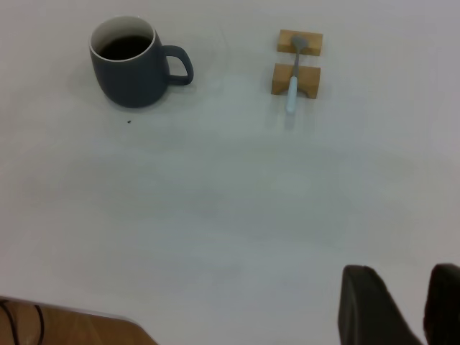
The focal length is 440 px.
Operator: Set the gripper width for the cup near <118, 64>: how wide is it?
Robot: roughly 9.4 cm
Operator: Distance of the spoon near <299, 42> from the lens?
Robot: roughly 62.5 cm
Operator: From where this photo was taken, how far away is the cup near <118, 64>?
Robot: roughly 51.4 cm
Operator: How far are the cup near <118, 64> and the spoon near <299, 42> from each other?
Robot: roughly 26.2 cm
